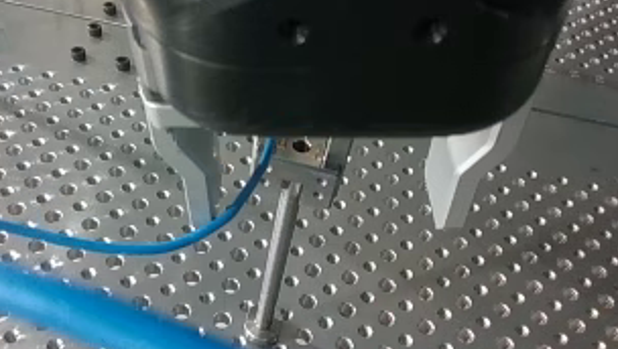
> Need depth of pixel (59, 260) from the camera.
about 30.4 centimetres
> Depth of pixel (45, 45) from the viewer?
about 41.8 centimetres
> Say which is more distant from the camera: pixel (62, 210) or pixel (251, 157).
pixel (251, 157)
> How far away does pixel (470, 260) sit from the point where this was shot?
about 34.9 centimetres
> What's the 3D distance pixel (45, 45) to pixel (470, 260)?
about 31.1 centimetres
